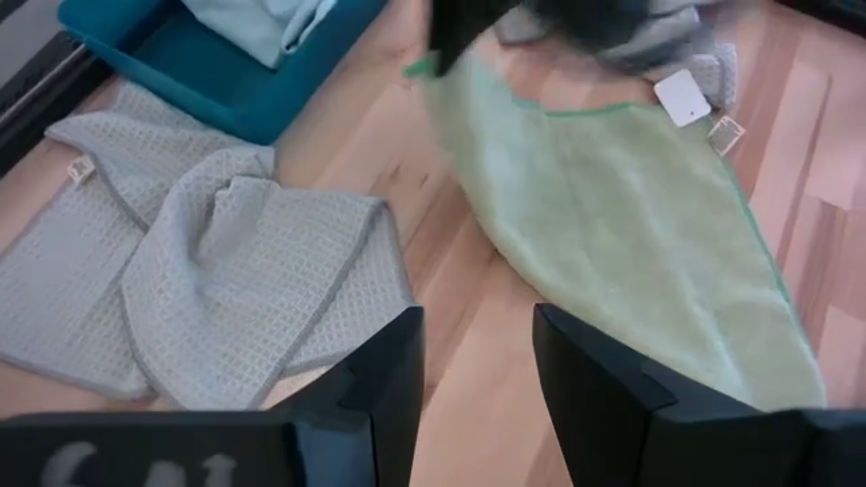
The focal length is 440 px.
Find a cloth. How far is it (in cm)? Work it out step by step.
Location: (199, 282)
Edges: (162, 394), (255, 146)
Size in the image = sqrt((255 - 162)^2 + (394 - 146)^2) = 265 px
Physical size: about 19.3 cm
Depth = focal length * physical size / size in the image = 440 * 19.3 / 265 = 32.0 cm
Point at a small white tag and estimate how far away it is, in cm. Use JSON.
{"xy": [725, 133], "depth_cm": 42.6}
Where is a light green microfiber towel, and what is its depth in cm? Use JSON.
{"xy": [602, 188], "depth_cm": 39.6}
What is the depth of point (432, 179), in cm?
38.9
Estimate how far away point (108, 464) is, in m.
0.036
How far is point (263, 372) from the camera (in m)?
0.325
